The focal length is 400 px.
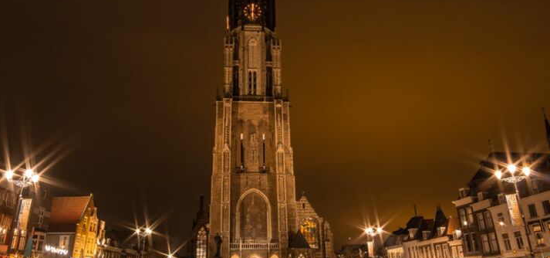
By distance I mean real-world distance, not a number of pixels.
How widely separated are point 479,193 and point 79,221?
34346 millimetres

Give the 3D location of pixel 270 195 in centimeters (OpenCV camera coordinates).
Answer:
(-64, 819, 4955)

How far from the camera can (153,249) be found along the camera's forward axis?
61.0 m

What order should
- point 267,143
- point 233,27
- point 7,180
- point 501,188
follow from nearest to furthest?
point 7,180 → point 501,188 → point 267,143 → point 233,27

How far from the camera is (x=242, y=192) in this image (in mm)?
49369

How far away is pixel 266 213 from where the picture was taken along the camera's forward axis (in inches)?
1933

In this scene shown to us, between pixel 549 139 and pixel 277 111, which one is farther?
pixel 277 111

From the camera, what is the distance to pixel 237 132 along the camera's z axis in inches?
2083

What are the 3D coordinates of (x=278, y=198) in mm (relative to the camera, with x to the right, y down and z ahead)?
(402, 8372, 48444)

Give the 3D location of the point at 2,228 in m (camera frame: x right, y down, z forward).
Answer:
(-17.52, 6.37, 24.69)

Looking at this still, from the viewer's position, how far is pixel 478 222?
35134 mm

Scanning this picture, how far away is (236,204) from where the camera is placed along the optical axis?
1921 inches

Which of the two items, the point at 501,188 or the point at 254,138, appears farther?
the point at 254,138

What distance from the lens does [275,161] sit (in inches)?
1987

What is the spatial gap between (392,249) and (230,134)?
25895 millimetres

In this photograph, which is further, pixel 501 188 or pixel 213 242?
pixel 213 242

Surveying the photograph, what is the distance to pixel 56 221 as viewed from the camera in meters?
33.5

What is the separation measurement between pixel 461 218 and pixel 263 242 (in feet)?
70.6

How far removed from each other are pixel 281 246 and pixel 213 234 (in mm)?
8120

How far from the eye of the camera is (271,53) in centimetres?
5886

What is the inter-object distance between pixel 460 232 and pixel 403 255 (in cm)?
1363

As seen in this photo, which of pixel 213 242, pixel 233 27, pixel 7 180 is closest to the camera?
pixel 7 180

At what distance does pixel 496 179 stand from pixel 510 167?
18.2 m
